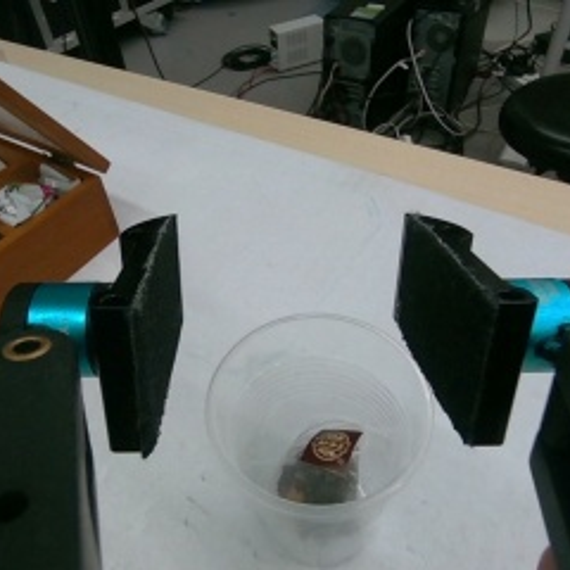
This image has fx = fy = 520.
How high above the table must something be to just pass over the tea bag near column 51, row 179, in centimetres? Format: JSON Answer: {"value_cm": 4.8}
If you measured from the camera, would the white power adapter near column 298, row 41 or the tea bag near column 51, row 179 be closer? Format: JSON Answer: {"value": "tea bag"}
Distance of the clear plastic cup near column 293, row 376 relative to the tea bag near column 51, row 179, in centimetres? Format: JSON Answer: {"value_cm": 23.7}
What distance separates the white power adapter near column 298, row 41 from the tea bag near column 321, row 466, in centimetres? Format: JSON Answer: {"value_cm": 207.4}
